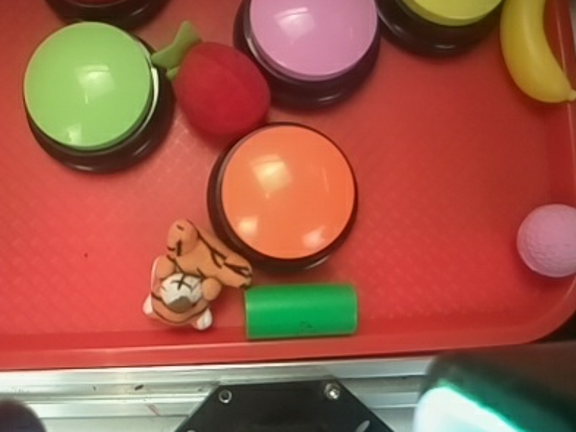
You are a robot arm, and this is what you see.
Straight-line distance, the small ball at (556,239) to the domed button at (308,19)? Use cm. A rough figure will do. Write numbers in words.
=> nineteen centimetres
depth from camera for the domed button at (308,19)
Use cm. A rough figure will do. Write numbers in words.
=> twenty-eight centimetres
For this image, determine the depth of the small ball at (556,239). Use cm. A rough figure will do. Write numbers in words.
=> twenty-eight centimetres
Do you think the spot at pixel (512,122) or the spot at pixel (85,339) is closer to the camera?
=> the spot at pixel (85,339)
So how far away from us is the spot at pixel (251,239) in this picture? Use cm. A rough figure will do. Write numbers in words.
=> twenty-seven centimetres
